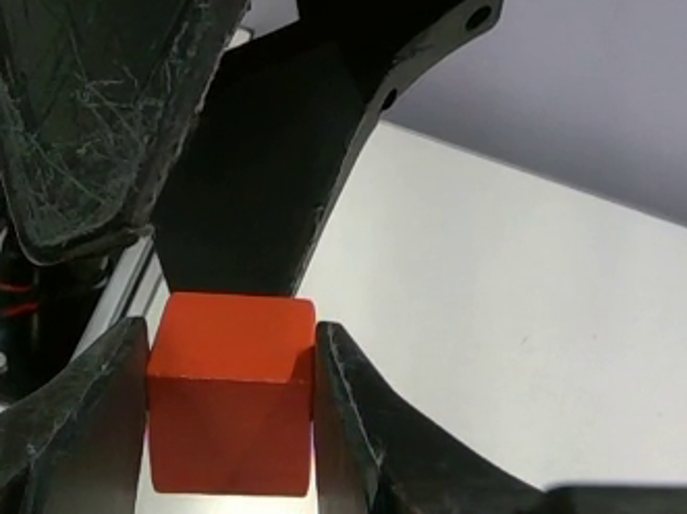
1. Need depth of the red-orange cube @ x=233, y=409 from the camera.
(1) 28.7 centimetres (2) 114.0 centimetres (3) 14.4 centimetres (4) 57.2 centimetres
3
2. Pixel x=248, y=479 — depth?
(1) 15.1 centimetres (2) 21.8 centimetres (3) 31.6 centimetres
1
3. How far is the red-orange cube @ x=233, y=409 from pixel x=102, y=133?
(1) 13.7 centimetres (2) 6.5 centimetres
2
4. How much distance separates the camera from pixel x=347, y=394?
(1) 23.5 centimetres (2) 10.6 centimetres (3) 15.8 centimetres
2
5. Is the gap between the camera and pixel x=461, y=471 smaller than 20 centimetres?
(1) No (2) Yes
2
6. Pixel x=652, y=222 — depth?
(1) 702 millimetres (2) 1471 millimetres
1
